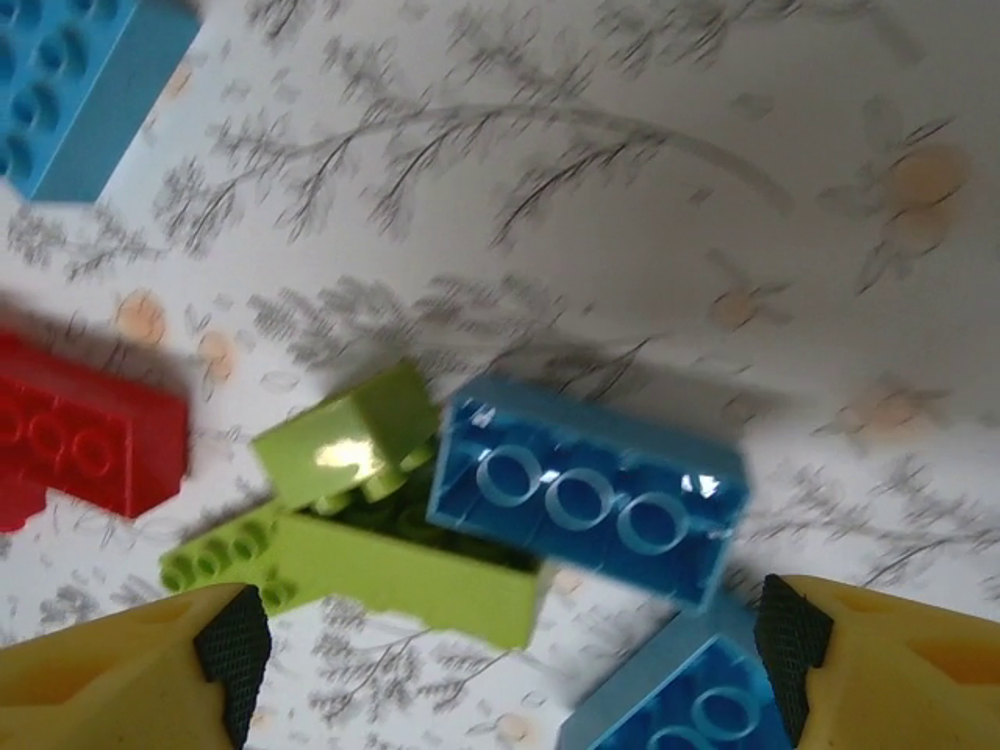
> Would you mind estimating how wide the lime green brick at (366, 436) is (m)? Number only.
0.026
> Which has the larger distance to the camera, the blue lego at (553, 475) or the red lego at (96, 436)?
red lego
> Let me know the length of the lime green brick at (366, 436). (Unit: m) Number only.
0.043
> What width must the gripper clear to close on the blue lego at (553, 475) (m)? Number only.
0.034
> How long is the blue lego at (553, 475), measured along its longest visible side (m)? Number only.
0.063
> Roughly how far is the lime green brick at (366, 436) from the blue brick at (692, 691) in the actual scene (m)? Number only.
0.095
